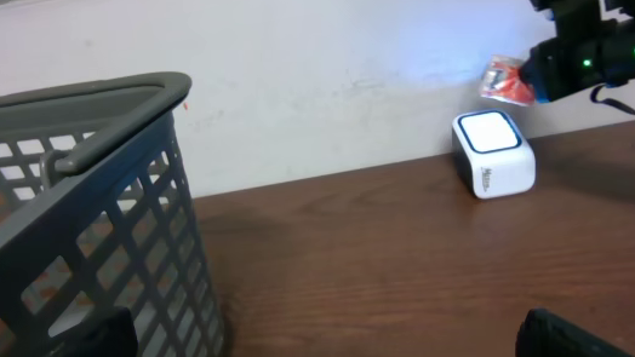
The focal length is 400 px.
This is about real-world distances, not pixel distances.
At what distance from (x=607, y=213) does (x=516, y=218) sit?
0.350 feet

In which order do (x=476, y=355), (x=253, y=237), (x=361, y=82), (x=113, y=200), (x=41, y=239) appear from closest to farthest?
(x=41, y=239)
(x=113, y=200)
(x=476, y=355)
(x=253, y=237)
(x=361, y=82)

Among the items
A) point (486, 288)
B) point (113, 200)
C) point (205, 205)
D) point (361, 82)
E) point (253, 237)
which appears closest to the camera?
point (113, 200)

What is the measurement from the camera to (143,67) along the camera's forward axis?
613 mm

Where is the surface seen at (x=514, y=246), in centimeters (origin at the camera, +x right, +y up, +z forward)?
(23.7, -8.2, 46.5)

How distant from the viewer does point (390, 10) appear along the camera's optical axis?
0.584m

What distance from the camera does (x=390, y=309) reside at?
1.370 ft

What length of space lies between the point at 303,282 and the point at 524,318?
0.242m

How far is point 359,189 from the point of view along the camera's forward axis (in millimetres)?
643

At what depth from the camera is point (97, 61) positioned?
1.993ft

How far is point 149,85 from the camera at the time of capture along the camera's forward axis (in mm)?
303

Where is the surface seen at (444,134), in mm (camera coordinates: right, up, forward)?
(218, 75, 677)

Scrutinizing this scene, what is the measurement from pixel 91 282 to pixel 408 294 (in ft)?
1.065

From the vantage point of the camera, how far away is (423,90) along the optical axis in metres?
0.640

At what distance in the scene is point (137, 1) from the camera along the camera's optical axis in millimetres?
573

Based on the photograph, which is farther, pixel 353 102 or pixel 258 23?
pixel 353 102

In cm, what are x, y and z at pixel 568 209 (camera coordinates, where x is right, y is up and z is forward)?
(32.8, -4.1, 50.4)

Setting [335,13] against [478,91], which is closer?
[335,13]

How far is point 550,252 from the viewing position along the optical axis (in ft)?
1.460

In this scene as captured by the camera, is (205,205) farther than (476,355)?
Yes

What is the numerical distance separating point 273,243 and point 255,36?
30.9 cm

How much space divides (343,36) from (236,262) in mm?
366

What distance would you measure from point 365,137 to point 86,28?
45.7cm
